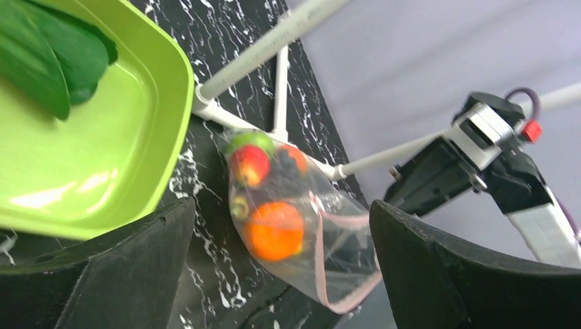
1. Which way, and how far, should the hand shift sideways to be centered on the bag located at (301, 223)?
I'd say 0.9 in to the right.
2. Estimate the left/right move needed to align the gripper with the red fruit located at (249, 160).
1.9 in to the left to line up with the red fruit located at (249, 160).
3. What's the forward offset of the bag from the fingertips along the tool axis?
Approximately 3.9 in.
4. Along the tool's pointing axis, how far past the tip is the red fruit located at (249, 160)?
That'd be 7.3 in.
